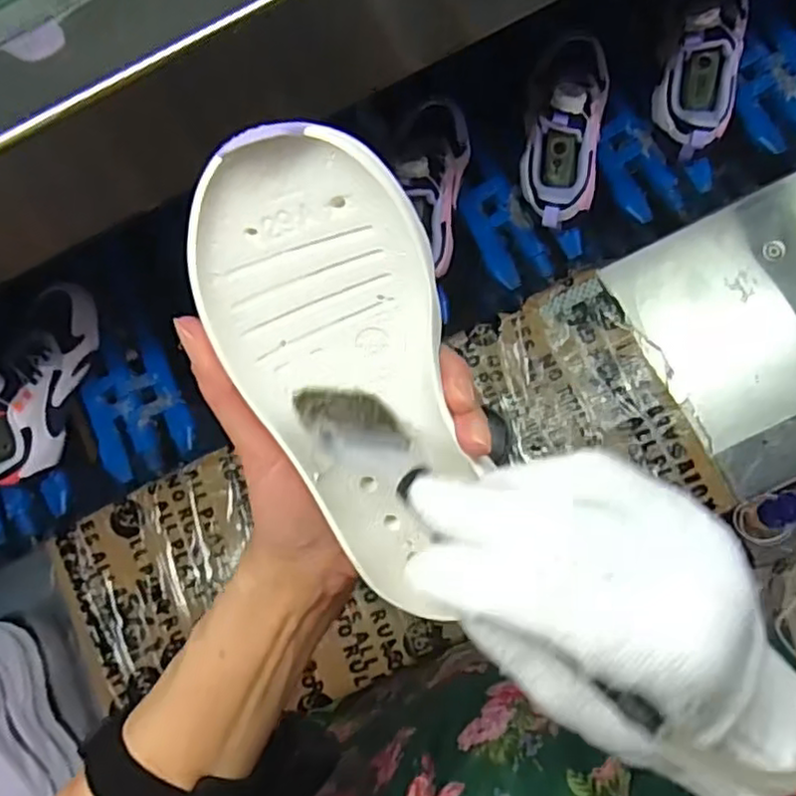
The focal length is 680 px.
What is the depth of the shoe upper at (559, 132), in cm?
61.8
